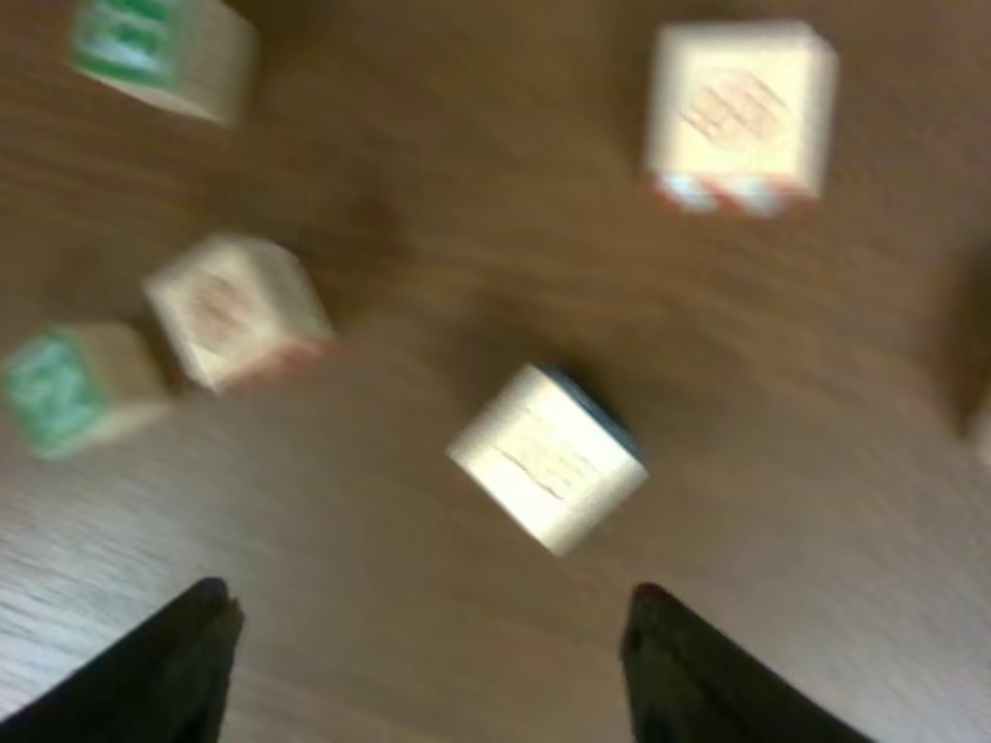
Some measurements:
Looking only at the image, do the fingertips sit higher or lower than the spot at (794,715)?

higher

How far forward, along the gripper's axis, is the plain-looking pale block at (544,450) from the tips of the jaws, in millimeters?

65 millimeters

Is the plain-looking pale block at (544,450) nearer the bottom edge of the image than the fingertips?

no

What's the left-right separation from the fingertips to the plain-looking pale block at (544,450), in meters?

right: 0.028 meters

